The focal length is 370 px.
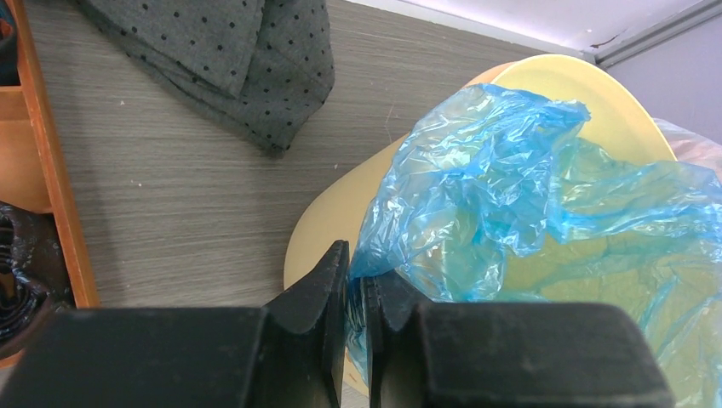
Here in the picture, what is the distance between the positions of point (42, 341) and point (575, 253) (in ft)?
0.842

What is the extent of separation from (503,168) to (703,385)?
0.177 m

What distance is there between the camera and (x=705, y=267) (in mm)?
219

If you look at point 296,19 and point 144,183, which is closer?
point 144,183

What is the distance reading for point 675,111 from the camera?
670 millimetres

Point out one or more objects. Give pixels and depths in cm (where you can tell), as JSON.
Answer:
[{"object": "trash bag", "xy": [476, 196]}, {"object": "grey dotted cloth", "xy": [229, 51], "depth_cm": 30.4}, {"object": "trash bin", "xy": [596, 84], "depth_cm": 22.3}]

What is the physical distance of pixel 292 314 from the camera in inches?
3.05

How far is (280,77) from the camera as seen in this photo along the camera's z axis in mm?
346

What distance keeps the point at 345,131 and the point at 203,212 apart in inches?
6.88

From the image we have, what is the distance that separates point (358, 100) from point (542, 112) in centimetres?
28.9

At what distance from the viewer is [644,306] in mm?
224

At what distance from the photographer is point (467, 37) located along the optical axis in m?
0.547

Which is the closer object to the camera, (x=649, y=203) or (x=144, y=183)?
(x=649, y=203)

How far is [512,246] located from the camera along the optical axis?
17.5 cm

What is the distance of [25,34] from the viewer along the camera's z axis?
0.864 ft

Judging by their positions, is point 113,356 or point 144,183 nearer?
point 113,356

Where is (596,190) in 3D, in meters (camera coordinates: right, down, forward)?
(0.149, -0.010, 0.230)

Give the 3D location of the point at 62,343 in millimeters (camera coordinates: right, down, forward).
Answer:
(-26, 12, 32)
